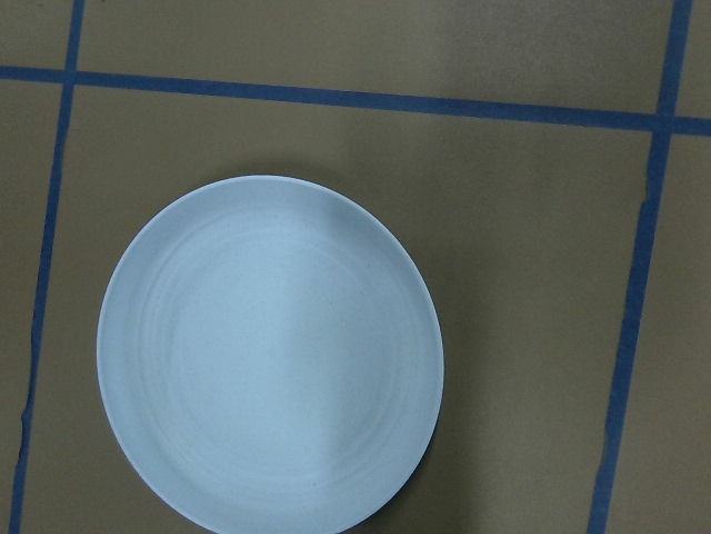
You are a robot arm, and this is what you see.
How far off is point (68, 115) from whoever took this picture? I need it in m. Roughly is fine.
~0.38 m.
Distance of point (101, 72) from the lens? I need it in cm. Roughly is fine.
~37 cm.
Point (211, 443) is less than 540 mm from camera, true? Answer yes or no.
Yes.
